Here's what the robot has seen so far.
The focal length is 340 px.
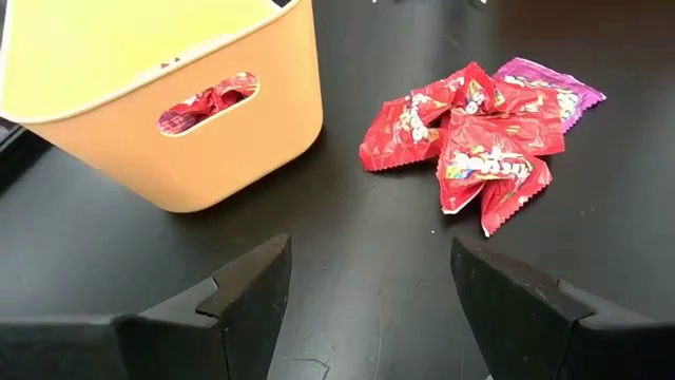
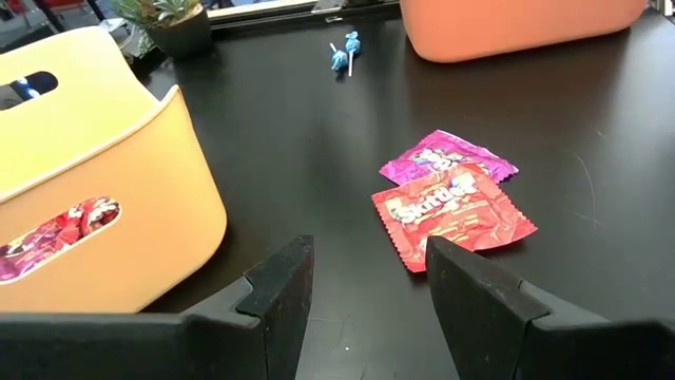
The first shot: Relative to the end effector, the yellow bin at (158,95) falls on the left.
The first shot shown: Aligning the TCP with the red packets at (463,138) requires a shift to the right.
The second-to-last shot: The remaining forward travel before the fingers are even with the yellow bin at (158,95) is 8 cm.
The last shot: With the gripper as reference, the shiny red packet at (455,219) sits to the right.
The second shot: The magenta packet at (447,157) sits 19 cm from the gripper's fingertips.
